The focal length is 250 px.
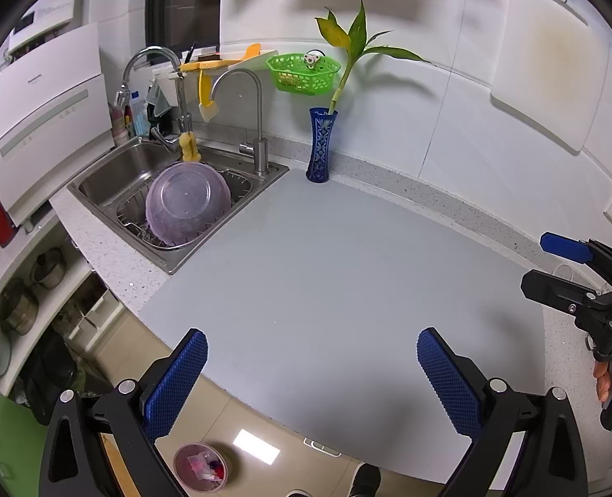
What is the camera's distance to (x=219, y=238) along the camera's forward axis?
17.77 inches

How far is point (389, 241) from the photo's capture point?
473 millimetres

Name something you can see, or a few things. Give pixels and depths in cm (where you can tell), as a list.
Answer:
- upturned purple bowl (187, 207): 47.3 cm
- sink (105, 181): 73.0 cm
- trash bin (200, 467)
- blue vase (321, 146): 52.8 cm

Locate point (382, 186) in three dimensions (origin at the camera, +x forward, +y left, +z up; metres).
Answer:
(0.587, -0.187, 0.153)

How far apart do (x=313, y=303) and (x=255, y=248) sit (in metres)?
0.146

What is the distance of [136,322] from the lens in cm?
114.1

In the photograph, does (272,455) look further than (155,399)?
Yes

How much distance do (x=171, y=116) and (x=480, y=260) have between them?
3.567 ft

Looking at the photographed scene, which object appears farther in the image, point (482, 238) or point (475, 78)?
point (482, 238)

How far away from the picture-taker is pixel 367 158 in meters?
0.569

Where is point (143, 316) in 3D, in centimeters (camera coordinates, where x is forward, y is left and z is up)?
(32.9, 25.8, -10.4)

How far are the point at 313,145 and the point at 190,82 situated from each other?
0.449m

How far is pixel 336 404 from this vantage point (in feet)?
0.885

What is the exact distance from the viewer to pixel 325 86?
443 mm

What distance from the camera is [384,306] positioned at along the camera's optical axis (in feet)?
1.223

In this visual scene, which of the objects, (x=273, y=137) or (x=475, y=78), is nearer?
(x=475, y=78)

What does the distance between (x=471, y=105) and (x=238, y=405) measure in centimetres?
128.8

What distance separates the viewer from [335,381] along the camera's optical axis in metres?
0.292
